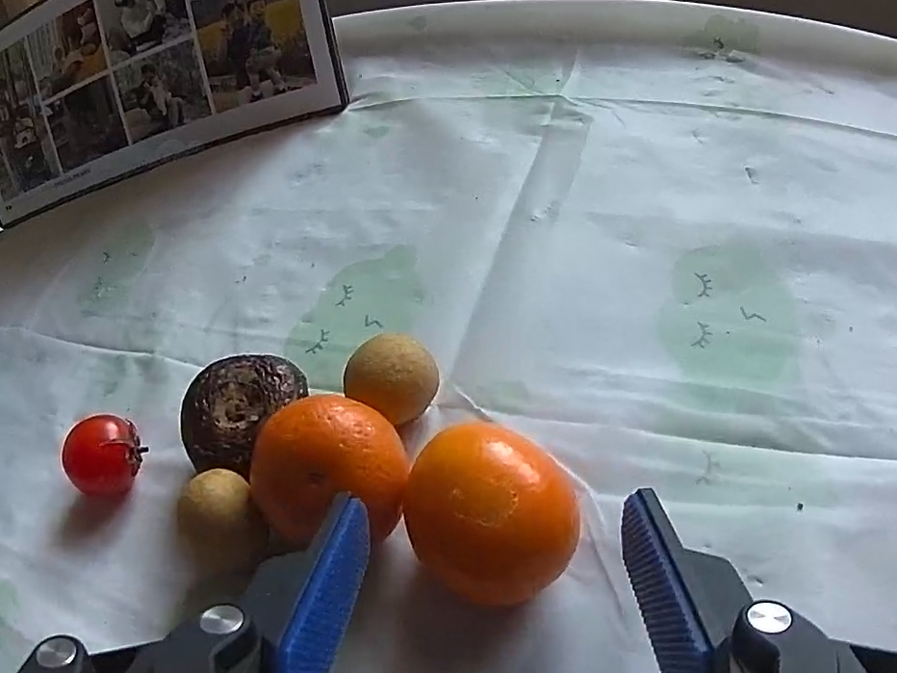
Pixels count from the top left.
Grasp planning: width of the small orange at (x=492, y=514), in cm? 4.0
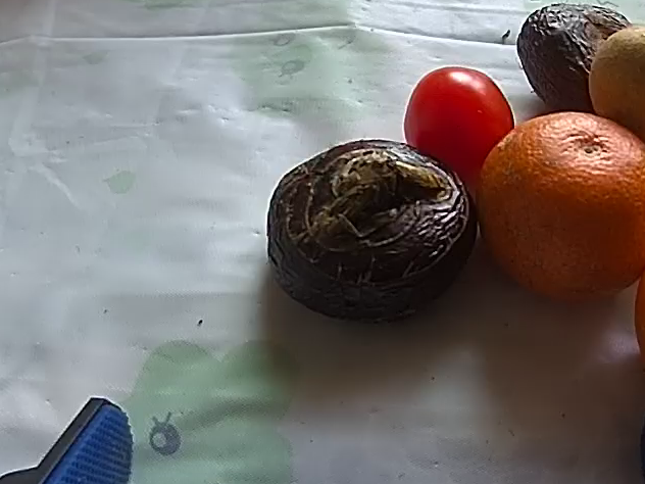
Grasp planning: width of the dark wrinkled fruit at (x=374, y=228), in cm? 4.0
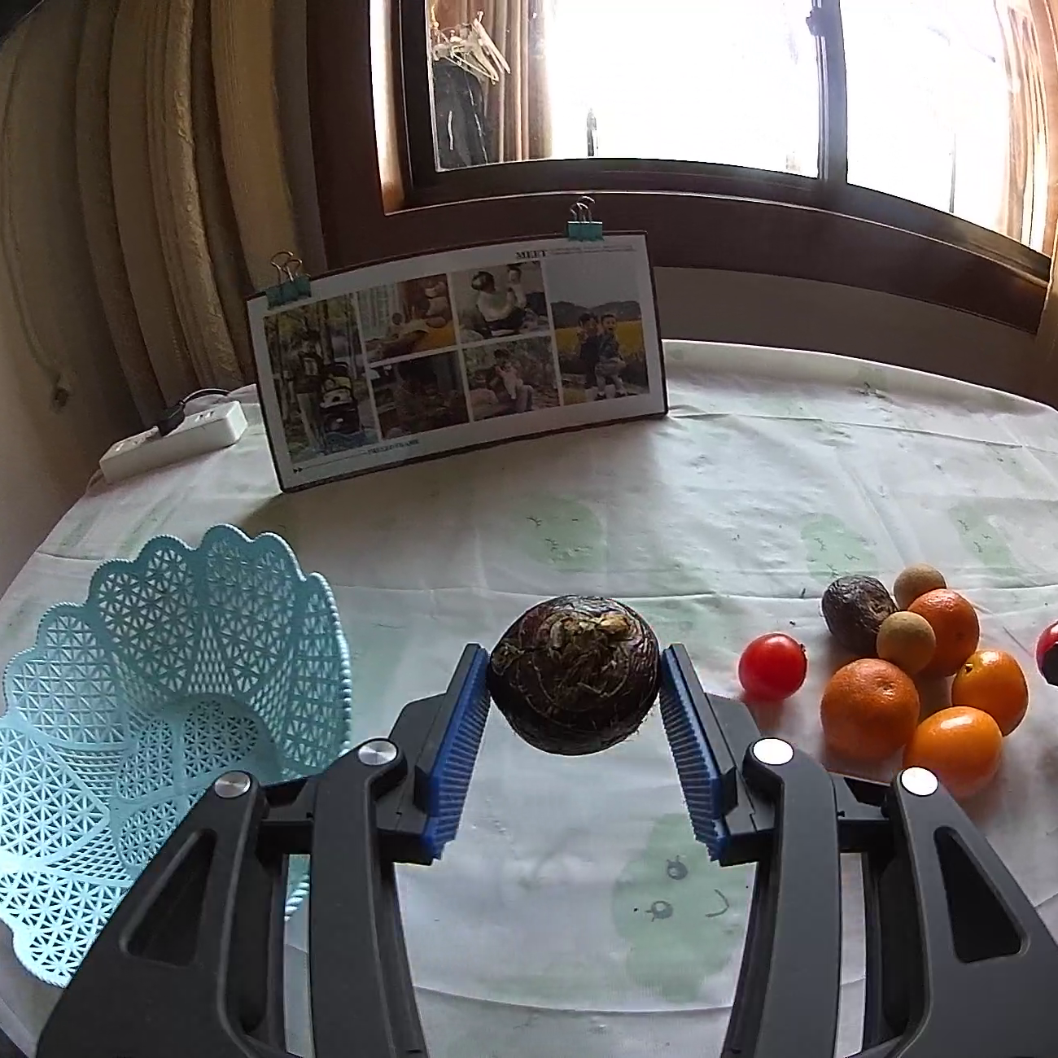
Grasp planning: width of the dark round fruit at (x=574, y=670), in cm? 4.0
